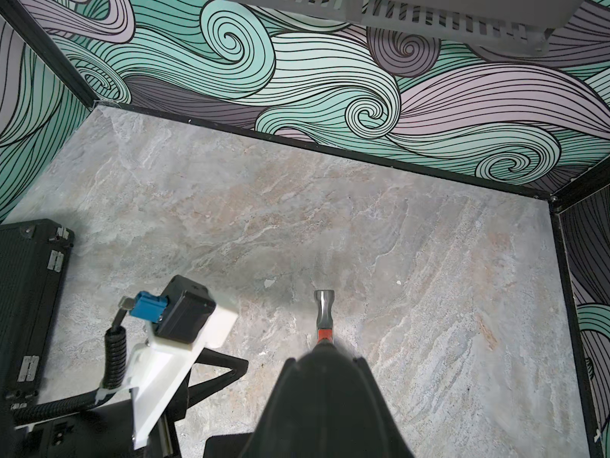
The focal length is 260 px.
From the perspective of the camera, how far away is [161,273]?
1.661 feet

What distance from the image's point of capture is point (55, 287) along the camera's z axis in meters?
0.478

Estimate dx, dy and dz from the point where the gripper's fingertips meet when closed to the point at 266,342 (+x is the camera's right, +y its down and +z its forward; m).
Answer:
(-0.071, 0.133, 0.354)

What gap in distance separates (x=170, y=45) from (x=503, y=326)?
0.831m

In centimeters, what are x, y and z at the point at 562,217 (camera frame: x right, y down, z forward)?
(60.2, -2.5, 56.0)

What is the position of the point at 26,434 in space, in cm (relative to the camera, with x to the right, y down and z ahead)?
(-16.3, 11.2, 16.4)

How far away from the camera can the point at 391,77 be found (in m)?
0.470

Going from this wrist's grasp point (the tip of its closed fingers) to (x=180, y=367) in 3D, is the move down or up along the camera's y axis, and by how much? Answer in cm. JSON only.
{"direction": "down", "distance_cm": 4.2}

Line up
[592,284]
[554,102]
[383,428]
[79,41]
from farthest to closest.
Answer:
1. [79,41]
2. [592,284]
3. [554,102]
4. [383,428]

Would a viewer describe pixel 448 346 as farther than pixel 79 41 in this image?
No

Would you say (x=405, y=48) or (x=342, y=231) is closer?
(x=405, y=48)

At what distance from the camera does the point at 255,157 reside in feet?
2.025

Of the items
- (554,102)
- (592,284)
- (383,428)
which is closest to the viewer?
(383,428)

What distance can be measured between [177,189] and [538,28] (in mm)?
626

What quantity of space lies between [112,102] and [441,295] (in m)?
0.897

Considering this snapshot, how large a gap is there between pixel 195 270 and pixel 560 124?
0.735 m

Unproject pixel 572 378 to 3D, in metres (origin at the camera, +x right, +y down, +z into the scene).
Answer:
(0.470, 0.245, 0.421)

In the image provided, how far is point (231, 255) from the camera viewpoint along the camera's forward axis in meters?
0.517

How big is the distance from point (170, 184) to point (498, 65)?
2.173 ft

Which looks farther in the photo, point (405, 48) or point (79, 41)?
point (79, 41)

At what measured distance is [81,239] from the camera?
1.761 feet

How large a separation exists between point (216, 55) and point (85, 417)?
567mm

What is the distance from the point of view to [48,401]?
427 millimetres

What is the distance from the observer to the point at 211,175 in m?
0.596

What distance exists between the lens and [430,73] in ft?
1.453

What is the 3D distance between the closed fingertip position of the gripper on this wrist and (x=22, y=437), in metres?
0.193

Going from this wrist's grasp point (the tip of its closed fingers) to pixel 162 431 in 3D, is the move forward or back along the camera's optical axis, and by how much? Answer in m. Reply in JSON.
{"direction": "forward", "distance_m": 0.097}
